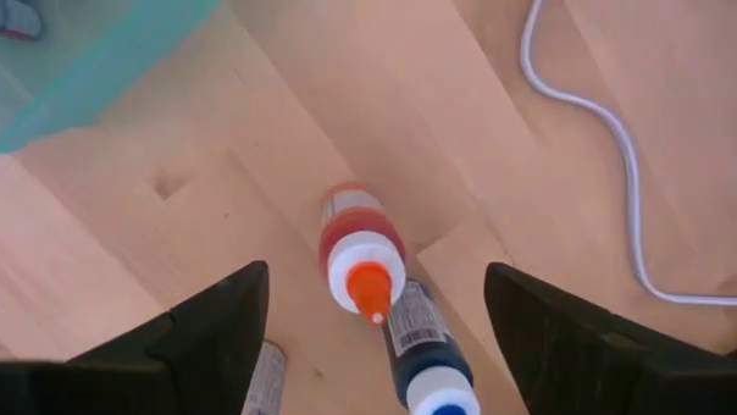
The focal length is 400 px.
How far in the gripper's pointing direction does the white cap seen at (439, 388) lie beyond the fingertips?
1) 2.7 centimeters 2) 5.9 centimeters 3) 8.7 centimeters 4) 4.0 centimeters
=> 1) 2.7 centimeters
Give the two-axis move, ignoring depth, that centers the gripper on the white cap seen at (439, 388).
1) right by 2.7 centimeters, up by 6.1 centimeters 2) left by 2.7 centimeters, down by 6.1 centimeters 3) right by 2.7 centimeters, down by 6.1 centimeters 4) left by 2.7 centimeters, up by 6.1 centimeters
=> 3) right by 2.7 centimeters, down by 6.1 centimeters
